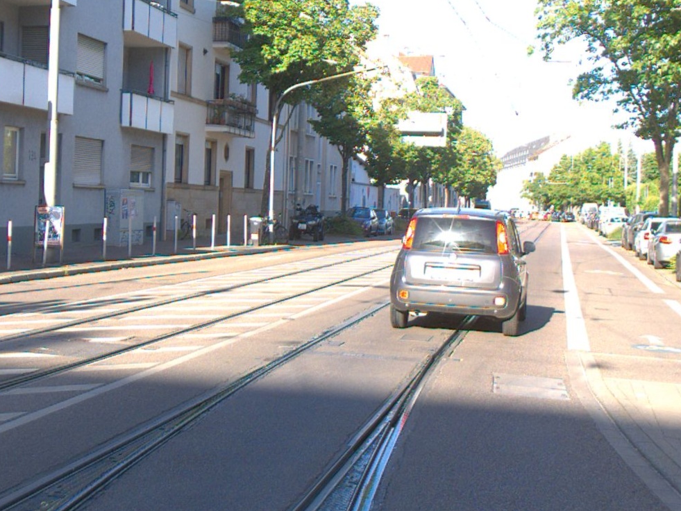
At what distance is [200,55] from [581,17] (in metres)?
14.1

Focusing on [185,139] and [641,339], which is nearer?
[641,339]

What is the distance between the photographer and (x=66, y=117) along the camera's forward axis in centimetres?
3027

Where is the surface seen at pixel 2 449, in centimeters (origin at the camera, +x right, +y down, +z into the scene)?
(-204, 112, 667)

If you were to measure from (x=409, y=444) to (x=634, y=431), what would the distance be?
1.91 m

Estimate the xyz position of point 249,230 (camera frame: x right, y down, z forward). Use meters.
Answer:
(-3.47, -0.89, 42.60)

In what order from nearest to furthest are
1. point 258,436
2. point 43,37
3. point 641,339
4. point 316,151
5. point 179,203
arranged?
point 258,436 → point 641,339 → point 43,37 → point 179,203 → point 316,151

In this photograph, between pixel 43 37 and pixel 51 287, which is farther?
pixel 43 37

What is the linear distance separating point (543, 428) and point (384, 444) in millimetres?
1420

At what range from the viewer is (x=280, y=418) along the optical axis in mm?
8113

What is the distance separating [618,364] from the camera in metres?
12.1

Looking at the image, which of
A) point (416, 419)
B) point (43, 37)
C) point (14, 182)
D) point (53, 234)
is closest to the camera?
point (416, 419)

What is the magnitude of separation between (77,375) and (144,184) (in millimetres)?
27880

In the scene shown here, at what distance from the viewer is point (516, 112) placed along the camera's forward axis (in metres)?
48.7

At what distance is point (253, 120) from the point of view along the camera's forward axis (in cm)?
4940

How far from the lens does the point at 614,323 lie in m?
17.2

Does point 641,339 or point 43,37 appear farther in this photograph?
point 43,37

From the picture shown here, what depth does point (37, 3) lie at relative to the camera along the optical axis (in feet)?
97.2

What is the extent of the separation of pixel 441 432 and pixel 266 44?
34900 mm

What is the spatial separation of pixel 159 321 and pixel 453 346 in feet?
12.3

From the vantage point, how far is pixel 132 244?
28.8 metres

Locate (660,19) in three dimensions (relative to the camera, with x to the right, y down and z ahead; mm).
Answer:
(8974, -6365, 32352)

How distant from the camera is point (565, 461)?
7.29 m
